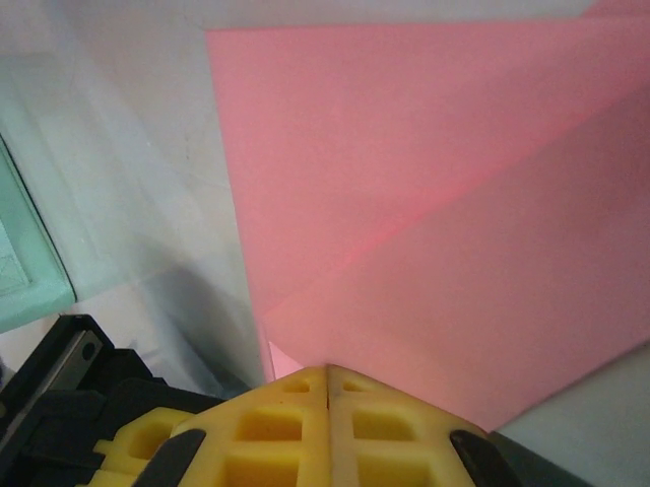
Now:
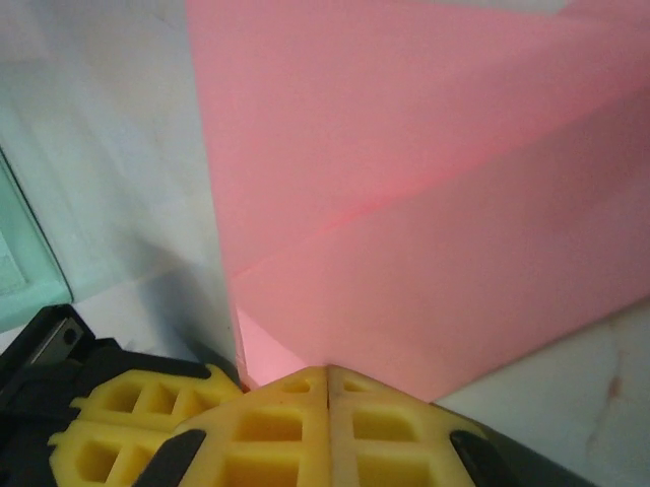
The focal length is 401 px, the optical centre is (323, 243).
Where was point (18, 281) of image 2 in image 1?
[22, 281]
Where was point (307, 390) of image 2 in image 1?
on the gripper
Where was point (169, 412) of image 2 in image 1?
hidden
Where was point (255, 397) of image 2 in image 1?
on the gripper
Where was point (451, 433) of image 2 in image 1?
on the gripper
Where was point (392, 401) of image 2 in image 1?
on the gripper
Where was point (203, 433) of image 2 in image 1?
on the gripper
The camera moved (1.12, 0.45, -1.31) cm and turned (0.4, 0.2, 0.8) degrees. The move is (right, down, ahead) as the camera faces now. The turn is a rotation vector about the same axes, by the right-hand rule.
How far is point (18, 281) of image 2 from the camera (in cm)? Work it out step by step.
Same point in image 1: (22, 281)
Lens distortion: small
With the camera's turn undone = (22, 281) rotated by (-0.4, -0.2, -0.8) degrees = (20, 288)
Parallax in y = 288 − 281 = 7 px, too small to triangulate
Depth ≈ 35.8 cm
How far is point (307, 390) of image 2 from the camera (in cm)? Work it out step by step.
Same point in image 1: it moves with the camera, so can't triangulate
Depth ≈ 8.1 cm
